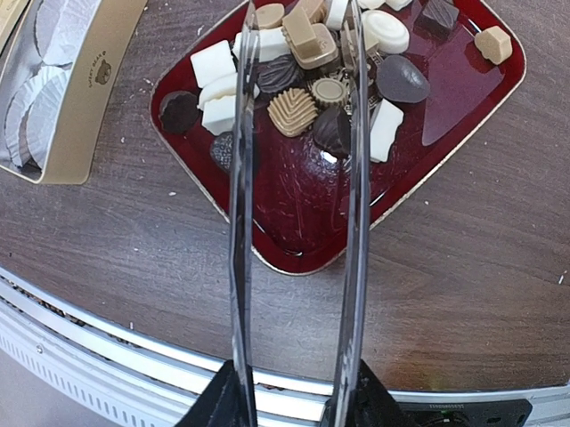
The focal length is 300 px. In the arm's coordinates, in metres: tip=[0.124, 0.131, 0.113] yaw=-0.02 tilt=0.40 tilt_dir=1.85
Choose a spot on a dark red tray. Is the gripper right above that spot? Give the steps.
Dark red tray: at (303, 222)
Spot straight below the gripper: (313, 286)
Gap right in the image ~ -0.006 m
Gap up in the image ~ 0.044 m
Image right, in the arm's axes = (cos(yaw), sin(yaw)) = (cos(-0.02), sin(-0.02)) = (1.000, -0.020)
Image up, in the arm's axes = (-sin(yaw), cos(yaw)) = (0.020, 1.000)
Move = gap right * image right + gap up * image up = -0.006 * (1.000, -0.020) + 0.044 * (0.020, 1.000) = (-0.005, 0.044) m
Target = tip + move = (0.124, 0.131) + (-0.005, 0.044) = (0.119, 0.175) m
Length of the move = sqrt((-0.005)**2 + 0.044**2) = 0.044 m
Lined up (within 0.02 m)? 0.044 >= 0.02, so no
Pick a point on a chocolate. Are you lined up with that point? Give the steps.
Chocolate: at (294, 111)
Spot straight below the gripper: (313, 286)
Gap right in the image ~ -0.008 m
Gap up in the image ~ 0.111 m
Image right, in the arm's axes = (cos(yaw), sin(yaw)) = (cos(-0.02), sin(-0.02)) = (1.000, -0.020)
Image up, in the arm's axes = (-sin(yaw), cos(yaw)) = (0.020, 1.000)
Move = gap right * image right + gap up * image up = -0.008 * (1.000, -0.020) + 0.111 * (0.020, 1.000) = (-0.006, 0.111) m
Target = tip + move = (0.124, 0.131) + (-0.006, 0.111) = (0.118, 0.242) m
Length of the move = sqrt((-0.006)**2 + 0.111**2) = 0.111 m
Lined up (within 0.02 m)? 0.111 >= 0.02, so no
